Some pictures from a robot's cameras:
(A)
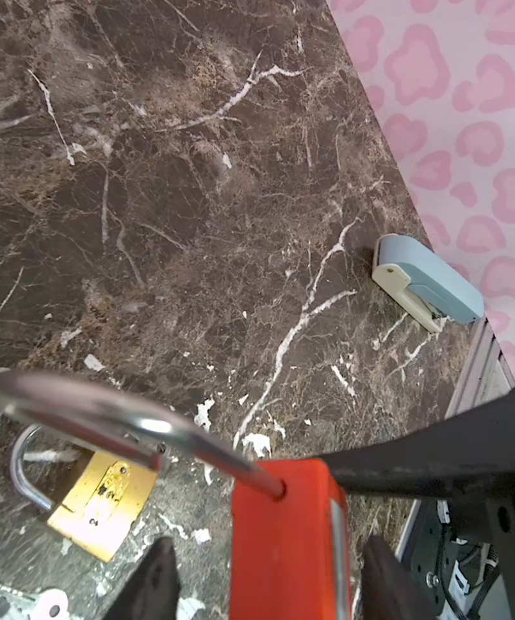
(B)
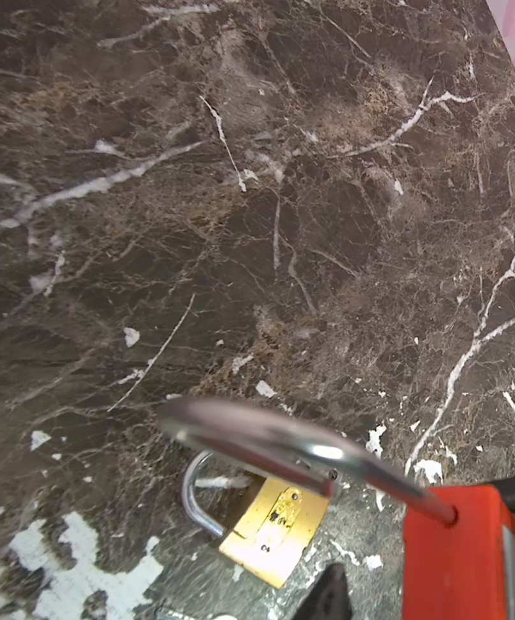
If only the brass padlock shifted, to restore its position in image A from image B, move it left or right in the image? Left
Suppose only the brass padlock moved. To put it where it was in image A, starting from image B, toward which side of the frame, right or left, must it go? Left
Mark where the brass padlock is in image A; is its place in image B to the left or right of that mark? Right
